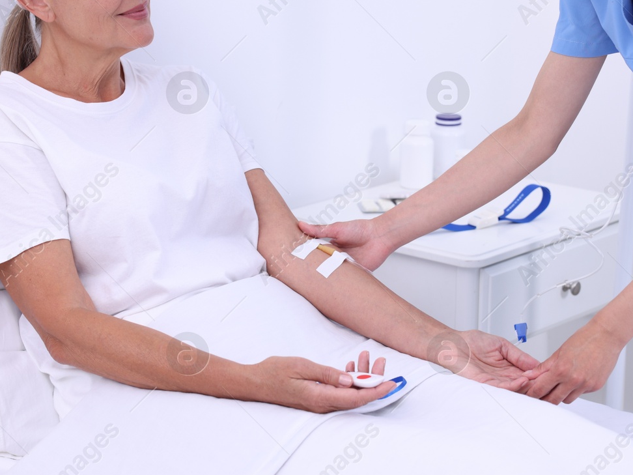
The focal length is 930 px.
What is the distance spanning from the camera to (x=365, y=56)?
7.22 ft

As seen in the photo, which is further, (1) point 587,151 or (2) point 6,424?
(1) point 587,151

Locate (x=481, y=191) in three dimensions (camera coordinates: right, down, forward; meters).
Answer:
(0.28, -0.08, 1.55)

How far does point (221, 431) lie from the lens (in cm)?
115

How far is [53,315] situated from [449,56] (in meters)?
1.44

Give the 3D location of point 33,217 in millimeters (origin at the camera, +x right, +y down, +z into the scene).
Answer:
(-394, -28, 1291)

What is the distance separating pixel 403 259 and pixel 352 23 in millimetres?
630

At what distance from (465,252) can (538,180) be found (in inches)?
34.7

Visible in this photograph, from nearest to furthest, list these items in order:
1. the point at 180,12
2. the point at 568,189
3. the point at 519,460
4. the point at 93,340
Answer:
the point at 519,460, the point at 93,340, the point at 180,12, the point at 568,189

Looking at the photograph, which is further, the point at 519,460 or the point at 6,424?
the point at 6,424

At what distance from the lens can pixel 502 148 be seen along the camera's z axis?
1.52 metres

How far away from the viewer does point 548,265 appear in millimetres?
1866

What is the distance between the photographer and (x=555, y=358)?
1.25m

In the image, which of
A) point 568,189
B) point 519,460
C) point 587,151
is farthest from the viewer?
point 587,151

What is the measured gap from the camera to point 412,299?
1.85 meters

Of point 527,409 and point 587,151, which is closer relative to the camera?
point 527,409

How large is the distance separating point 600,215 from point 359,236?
2.14 feet

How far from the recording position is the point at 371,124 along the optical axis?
2260 millimetres

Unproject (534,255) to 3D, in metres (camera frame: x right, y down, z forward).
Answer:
(0.43, 0.04, 1.83)

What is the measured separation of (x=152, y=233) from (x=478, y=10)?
1380 millimetres

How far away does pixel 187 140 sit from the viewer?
1503 millimetres

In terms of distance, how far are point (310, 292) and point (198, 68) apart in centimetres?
52

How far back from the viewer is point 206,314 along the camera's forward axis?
136cm
